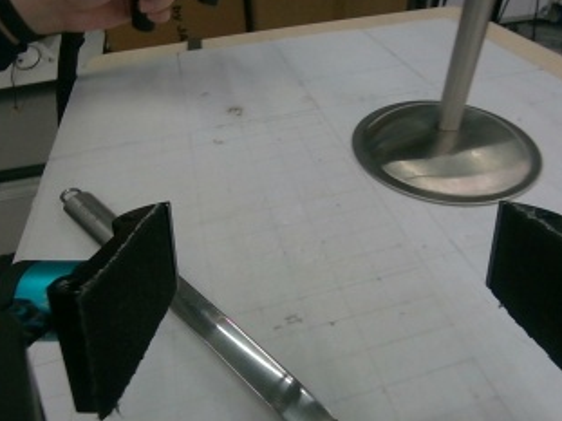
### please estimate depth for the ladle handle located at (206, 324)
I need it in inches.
7.9

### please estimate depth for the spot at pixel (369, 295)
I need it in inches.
8.6

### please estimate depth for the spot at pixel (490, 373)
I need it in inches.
7.1

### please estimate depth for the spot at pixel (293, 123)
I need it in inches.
14.2

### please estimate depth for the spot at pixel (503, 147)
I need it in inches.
11.9

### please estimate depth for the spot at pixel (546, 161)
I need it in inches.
11.7

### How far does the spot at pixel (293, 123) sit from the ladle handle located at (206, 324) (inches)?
8.5

